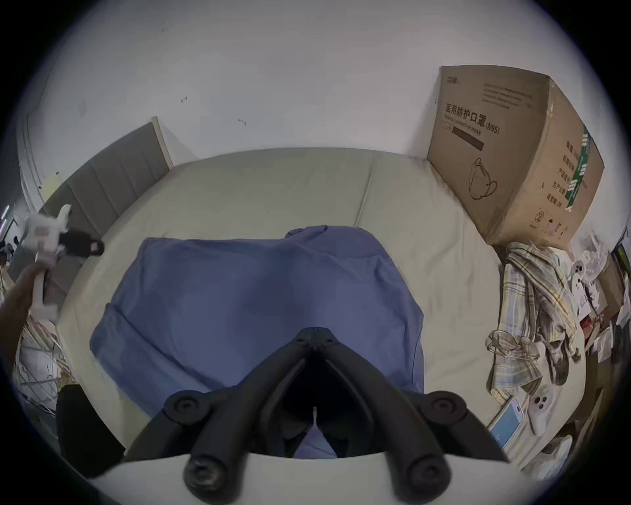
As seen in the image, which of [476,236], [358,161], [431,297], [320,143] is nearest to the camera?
[431,297]

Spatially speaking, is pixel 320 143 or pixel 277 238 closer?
pixel 277 238

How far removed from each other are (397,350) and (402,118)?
90.5 cm

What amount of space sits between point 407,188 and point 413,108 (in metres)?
0.475

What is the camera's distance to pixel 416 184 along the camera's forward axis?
54.6 centimetres

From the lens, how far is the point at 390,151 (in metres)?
0.775

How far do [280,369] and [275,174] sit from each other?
635mm

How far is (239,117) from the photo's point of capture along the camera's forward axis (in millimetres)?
715

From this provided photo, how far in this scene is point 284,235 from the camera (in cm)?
39.0

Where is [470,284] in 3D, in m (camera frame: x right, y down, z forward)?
(0.315, 0.064, 0.291)

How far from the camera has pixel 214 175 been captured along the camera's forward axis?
655 mm

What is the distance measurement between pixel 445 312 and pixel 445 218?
29.0 cm

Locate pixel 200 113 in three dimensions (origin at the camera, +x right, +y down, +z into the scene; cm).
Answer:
(-60.4, -73.4, 68.0)

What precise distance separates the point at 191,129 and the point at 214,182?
1.787 feet

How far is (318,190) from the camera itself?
51.3 centimetres

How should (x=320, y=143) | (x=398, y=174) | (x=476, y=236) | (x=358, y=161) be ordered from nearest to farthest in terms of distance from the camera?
(x=476, y=236), (x=398, y=174), (x=358, y=161), (x=320, y=143)

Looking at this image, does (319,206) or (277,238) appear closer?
(277,238)

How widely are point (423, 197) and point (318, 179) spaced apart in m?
0.332

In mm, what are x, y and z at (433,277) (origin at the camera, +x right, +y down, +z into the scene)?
(226, 48, 308)

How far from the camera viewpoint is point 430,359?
0.216m

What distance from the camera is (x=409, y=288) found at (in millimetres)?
297

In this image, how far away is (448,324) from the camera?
0.811 ft
